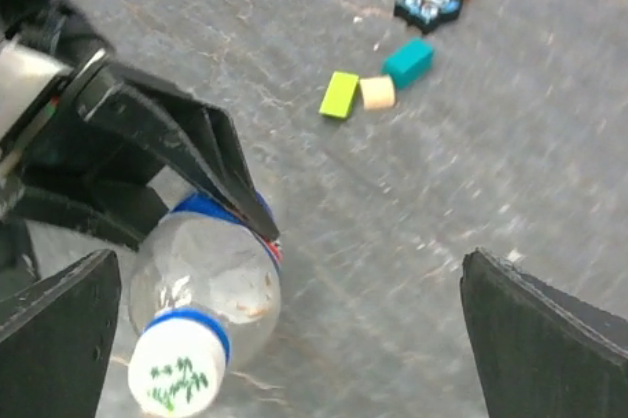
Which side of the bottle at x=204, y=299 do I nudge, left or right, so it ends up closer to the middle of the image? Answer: left
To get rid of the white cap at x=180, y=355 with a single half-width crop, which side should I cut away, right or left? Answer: left
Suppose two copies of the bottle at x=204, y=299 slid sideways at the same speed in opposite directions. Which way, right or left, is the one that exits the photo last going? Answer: right
